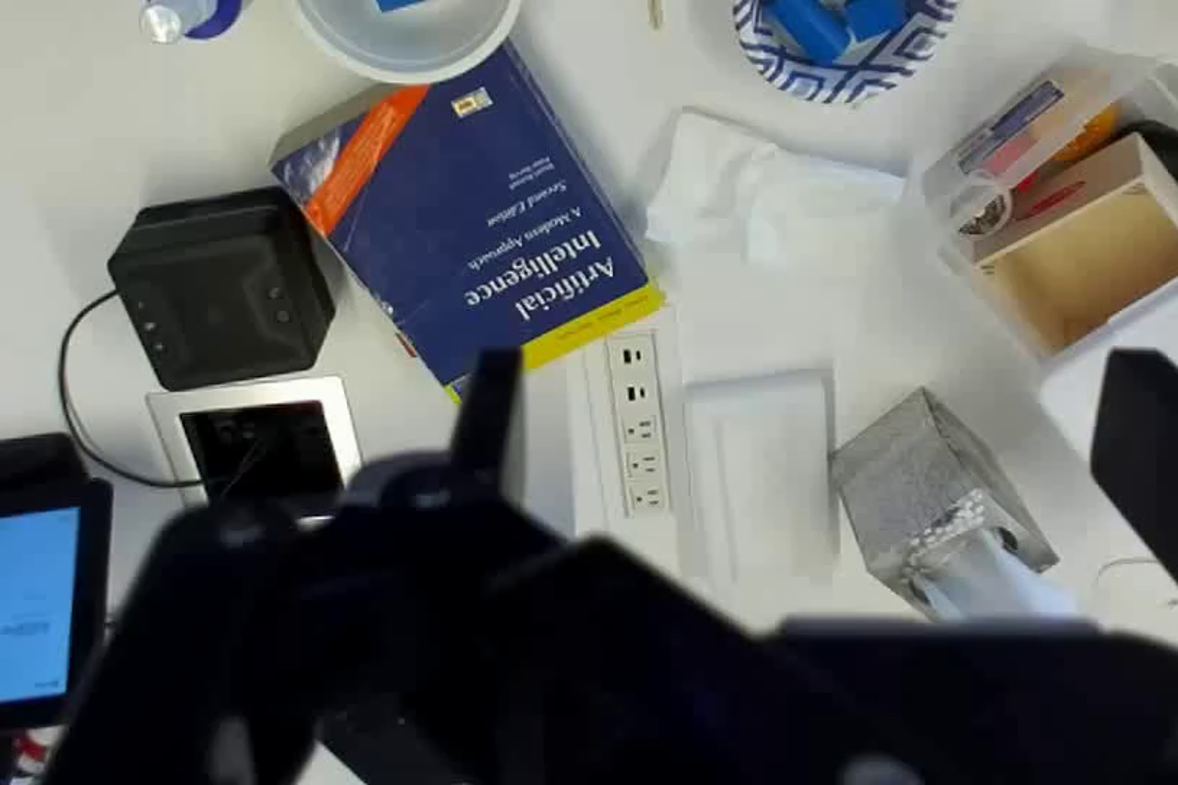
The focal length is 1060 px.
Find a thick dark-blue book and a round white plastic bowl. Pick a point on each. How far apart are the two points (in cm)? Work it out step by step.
Thick dark-blue book: at (437, 182), depth ≈ 75.1 cm
Round white plastic bowl: at (424, 42), depth ≈ 70.4 cm
Difference in the image plane ≈ 8.9 cm
Depth difference = 75.1 − 70.4 = 4.7 cm
Straight-line distance = √(difference in the image plane² + depth difference²) = √(8.9² + 4.7²) = 10.1 cm
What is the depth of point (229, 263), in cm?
74.4
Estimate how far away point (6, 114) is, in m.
0.755
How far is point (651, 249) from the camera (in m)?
0.834
